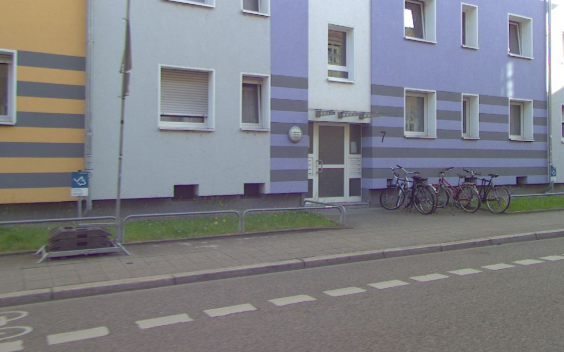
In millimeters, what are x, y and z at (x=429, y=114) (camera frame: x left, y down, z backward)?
(-4458, -1777, -14156)

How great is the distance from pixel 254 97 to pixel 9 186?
5819mm

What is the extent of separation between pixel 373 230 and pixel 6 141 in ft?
23.3

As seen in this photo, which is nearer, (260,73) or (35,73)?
(35,73)

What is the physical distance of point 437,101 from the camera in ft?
46.6

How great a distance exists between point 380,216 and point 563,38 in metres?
12.8

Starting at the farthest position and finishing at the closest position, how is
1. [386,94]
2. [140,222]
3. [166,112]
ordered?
1. [386,94]
2. [166,112]
3. [140,222]

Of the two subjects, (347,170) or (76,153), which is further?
(347,170)

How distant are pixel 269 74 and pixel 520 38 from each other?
10.3 metres

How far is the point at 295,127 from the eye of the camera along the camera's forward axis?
11651mm

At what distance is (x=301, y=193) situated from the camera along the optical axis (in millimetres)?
12416

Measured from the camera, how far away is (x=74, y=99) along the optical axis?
926 centimetres

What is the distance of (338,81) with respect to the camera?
1242 centimetres

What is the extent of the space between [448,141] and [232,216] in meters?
8.06

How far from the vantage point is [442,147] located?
1434 cm

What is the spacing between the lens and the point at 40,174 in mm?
9017

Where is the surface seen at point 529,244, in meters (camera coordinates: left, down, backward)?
(-4.30, 1.13, -8.33)

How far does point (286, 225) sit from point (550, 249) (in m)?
4.44

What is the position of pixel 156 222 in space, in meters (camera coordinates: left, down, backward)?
(2.35, 0.83, -8.75)

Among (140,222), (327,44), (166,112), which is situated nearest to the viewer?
(140,222)

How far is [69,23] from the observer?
9.11 m

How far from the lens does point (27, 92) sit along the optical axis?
8766 mm
